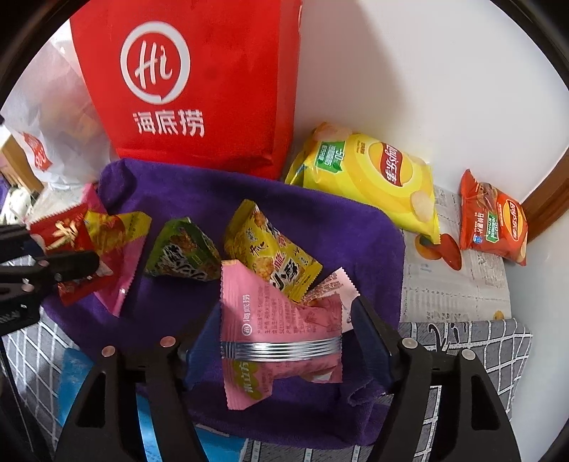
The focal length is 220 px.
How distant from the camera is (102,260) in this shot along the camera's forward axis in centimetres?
14.0

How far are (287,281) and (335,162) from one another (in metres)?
0.13

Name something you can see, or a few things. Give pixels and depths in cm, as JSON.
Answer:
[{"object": "pink packet", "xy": [280, 326], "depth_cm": 10.2}, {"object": "purple cloth", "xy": [177, 185], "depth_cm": 21.5}, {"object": "green packet", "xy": [181, 256], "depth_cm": 14.5}]

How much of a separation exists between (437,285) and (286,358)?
0.19 metres

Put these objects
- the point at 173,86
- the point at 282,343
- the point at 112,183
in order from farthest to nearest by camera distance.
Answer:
the point at 112,183 > the point at 173,86 > the point at 282,343

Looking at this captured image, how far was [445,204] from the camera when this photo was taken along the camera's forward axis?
0.27m

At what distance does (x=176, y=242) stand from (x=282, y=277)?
3.08 inches

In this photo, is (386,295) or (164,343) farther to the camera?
(386,295)

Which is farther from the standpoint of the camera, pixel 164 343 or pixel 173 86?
pixel 173 86

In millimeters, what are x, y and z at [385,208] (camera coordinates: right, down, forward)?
(98, -35, 207)

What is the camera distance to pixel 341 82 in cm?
19.6

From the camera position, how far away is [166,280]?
17.2 cm

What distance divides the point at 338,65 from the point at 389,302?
0.799 feet

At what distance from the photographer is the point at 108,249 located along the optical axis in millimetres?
147

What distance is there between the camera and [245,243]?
0.490 feet

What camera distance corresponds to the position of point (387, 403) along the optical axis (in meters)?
0.14

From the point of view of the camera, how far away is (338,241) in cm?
19.9

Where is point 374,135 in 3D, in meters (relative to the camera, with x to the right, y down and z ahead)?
(0.112, -0.139, 0.247)
